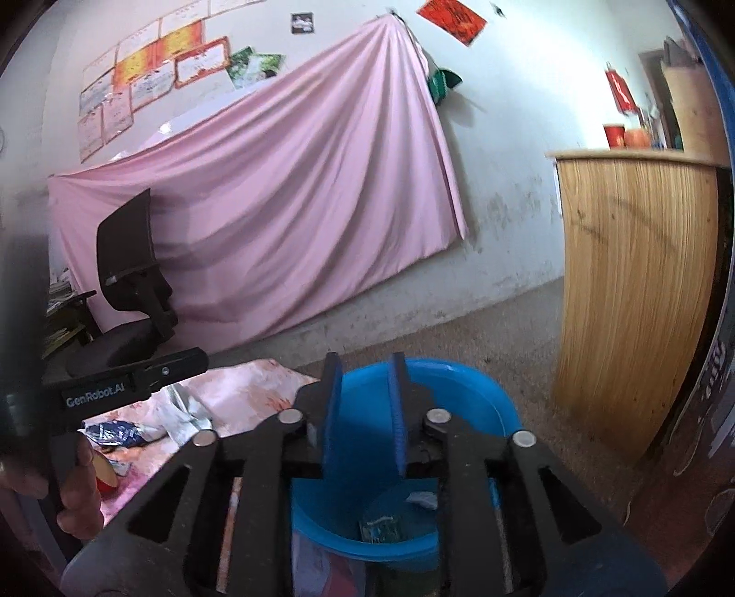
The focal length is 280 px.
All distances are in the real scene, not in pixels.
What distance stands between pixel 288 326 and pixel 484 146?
4.016ft

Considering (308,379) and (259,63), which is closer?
(308,379)

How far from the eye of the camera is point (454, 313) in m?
1.343

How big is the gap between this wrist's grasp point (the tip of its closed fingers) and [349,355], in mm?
1184

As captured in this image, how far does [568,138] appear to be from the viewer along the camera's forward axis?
3.847 ft

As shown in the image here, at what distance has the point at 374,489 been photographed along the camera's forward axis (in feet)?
1.320

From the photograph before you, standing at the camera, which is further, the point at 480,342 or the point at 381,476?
the point at 480,342

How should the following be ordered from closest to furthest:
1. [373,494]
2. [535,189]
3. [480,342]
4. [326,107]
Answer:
[373,494] < [326,107] < [480,342] < [535,189]

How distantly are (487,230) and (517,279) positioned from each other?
0.345m

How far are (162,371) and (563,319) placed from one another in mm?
791

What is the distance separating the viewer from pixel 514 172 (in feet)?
3.890

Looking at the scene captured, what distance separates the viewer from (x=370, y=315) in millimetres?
1268

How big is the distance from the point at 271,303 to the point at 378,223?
1.752ft

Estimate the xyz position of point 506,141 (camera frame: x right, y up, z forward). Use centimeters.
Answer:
(72.1, 75.3, 113.1)

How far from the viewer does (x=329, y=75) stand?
89.6 cm

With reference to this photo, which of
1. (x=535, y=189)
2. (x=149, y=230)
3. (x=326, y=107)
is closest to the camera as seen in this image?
(x=149, y=230)

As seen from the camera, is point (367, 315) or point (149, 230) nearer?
point (149, 230)

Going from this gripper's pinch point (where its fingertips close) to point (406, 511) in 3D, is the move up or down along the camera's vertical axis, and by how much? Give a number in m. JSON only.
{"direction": "down", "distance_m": 0.334}

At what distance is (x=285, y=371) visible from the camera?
1.406 feet

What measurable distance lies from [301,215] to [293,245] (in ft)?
0.397

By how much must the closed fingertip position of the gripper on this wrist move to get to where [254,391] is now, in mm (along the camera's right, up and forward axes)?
(-146, -99, 219)

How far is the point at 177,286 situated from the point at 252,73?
3.181 feet

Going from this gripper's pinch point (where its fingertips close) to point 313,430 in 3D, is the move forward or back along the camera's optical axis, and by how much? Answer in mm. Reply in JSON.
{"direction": "back", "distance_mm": 57}

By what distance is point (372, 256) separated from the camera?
3.652 ft

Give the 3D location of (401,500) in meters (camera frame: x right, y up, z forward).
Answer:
(0.070, -0.362, 0.389)

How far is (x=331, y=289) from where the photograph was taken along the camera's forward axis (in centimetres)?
114.2

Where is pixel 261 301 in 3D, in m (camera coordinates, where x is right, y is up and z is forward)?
(-0.411, -0.037, 1.105)
